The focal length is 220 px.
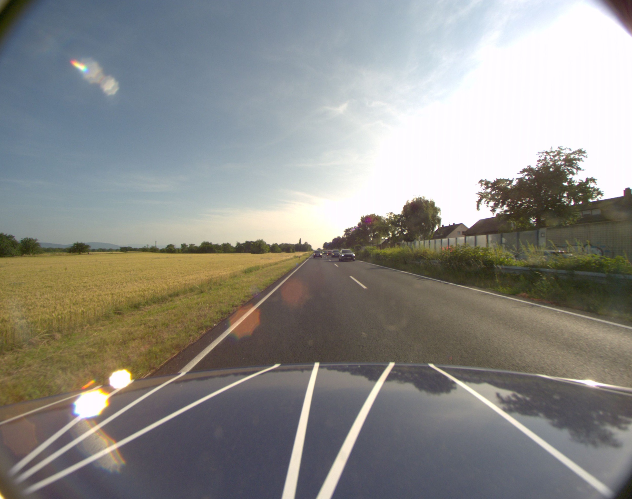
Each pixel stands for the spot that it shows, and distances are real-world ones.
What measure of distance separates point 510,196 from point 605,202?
23.9 meters

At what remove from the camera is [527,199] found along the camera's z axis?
26.5 m

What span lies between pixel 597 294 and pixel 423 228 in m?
50.8

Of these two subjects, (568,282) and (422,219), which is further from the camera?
(422,219)

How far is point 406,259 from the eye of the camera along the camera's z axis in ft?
60.0

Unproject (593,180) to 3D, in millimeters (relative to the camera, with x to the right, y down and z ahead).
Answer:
(30031, -7731, 24119)

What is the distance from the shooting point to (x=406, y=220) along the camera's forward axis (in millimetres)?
53614

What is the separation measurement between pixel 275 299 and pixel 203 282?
8838mm

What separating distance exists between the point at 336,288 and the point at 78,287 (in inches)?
532

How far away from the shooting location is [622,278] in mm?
5641

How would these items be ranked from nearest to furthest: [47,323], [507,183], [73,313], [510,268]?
[47,323]
[73,313]
[510,268]
[507,183]

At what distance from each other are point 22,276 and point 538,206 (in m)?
49.9

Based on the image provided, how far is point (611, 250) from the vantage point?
1507cm

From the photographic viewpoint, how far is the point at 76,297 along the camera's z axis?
933 cm

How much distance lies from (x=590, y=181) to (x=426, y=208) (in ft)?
84.8

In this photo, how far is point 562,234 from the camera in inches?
712

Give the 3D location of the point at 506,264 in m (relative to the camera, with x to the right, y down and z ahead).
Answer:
(7.68, 0.52, 9.03)

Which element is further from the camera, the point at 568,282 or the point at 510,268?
the point at 510,268

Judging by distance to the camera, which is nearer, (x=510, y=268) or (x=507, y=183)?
(x=510, y=268)

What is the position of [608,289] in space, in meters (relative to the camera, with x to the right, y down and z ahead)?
(7.65, 0.98, 5.82)

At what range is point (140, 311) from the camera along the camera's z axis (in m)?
8.47

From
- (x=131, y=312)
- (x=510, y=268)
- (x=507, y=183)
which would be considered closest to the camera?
(x=131, y=312)

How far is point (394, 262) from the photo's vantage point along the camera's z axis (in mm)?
19038
